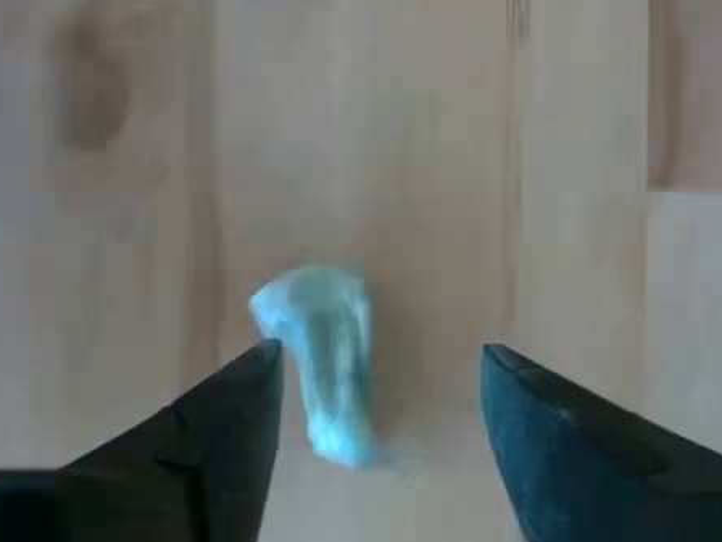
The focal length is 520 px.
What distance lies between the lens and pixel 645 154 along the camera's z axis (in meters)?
0.150

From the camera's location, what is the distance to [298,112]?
0.134m

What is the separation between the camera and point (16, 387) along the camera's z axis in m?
0.123

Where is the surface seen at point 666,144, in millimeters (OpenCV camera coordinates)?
(86, -36, 151)

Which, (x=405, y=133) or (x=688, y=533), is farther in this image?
(x=405, y=133)

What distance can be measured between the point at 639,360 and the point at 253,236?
0.370 feet

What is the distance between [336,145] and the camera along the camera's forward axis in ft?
0.445

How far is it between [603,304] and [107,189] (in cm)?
13.5

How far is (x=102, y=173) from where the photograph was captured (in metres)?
0.127

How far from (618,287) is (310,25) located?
0.110m

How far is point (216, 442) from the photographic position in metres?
0.066

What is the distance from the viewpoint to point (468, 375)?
141 mm

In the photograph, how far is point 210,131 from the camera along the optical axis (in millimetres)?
131

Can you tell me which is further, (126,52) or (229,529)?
(126,52)

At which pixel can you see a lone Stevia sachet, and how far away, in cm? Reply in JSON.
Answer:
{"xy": [324, 365], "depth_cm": 12.4}

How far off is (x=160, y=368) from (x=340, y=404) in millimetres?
46

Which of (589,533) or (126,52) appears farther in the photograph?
(126,52)

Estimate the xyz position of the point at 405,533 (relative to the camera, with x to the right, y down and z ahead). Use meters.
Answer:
(0.012, 0.070, 0.139)
